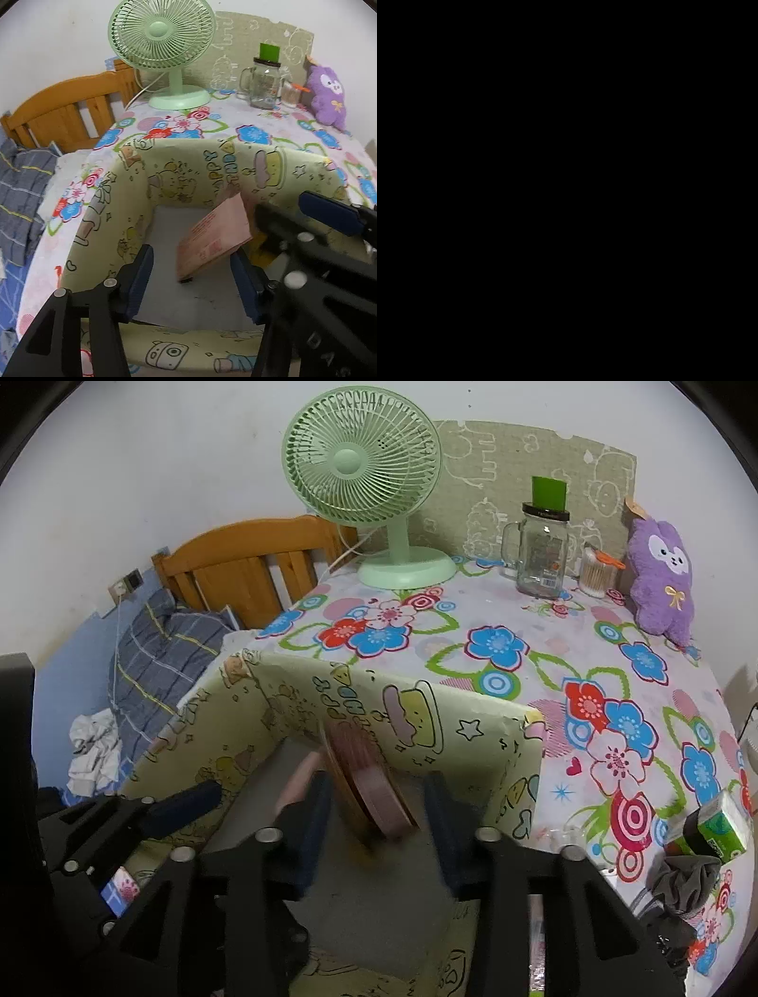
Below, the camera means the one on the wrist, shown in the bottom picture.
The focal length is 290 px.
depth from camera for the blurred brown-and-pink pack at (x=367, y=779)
about 13.6 cm
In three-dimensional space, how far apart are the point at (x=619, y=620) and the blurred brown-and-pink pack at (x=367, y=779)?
about 44.2 cm
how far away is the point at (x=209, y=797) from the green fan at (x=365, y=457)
about 36.6 cm
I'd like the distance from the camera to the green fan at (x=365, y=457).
about 24.8 cm
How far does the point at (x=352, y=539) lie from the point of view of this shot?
about 55.9 cm
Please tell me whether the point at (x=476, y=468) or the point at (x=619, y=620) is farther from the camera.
the point at (x=476, y=468)
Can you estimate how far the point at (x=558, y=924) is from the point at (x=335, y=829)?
about 15.9 cm
